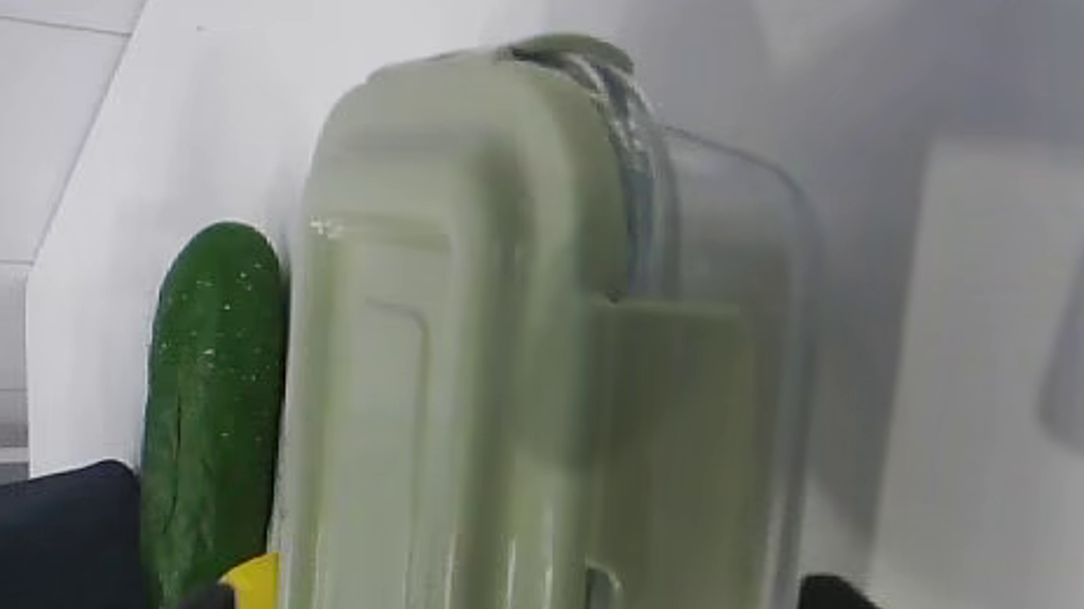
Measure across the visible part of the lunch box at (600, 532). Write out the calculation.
Physical size ≈ 9.6 cm
Endpoints: (274, 516), (793, 543)
Size in the image = √((793 - 274)² + (543 - 516)²) = 520 px
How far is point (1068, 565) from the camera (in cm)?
14.2
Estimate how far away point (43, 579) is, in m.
0.486
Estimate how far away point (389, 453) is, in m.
0.177
